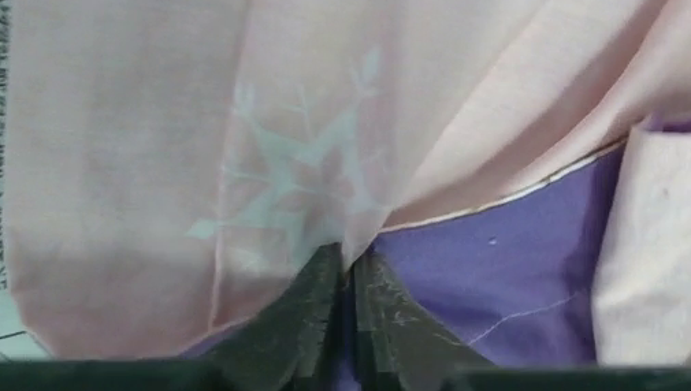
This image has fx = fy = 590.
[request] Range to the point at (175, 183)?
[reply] The point at (175, 183) has a depth from the camera of 0.134 m.
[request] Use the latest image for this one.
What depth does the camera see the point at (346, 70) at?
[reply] From the lens, the point at (346, 70) is about 0.131 m away.
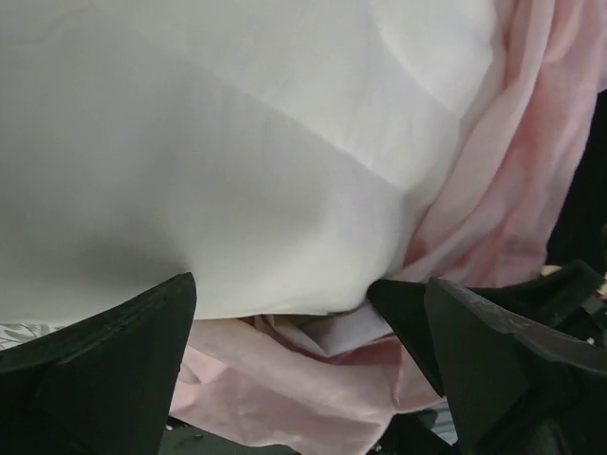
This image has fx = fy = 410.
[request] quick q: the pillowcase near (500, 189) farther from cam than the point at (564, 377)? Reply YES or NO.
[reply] YES.
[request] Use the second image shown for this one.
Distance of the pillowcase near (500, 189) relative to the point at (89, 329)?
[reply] The straight-line distance between the point at (89, 329) and the pillowcase near (500, 189) is 0.267 m.
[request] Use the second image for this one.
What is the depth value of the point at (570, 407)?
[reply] From the lens, the point at (570, 407) is about 0.063 m away.
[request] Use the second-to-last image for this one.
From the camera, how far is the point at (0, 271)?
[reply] Measured from the camera, the point at (0, 271) is 0.131 m away.
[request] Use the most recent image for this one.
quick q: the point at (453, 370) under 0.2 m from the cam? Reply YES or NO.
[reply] YES.
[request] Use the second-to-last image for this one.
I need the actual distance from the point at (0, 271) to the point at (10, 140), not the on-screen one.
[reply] Measured point to point, the point at (0, 271) and the point at (10, 140) are 0.030 m apart.
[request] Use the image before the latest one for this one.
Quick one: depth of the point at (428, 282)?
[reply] Looking through the camera, the point at (428, 282) is about 0.156 m away.
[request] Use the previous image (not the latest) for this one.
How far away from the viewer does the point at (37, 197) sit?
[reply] The distance between the camera and the point at (37, 197) comes out to 0.127 m.
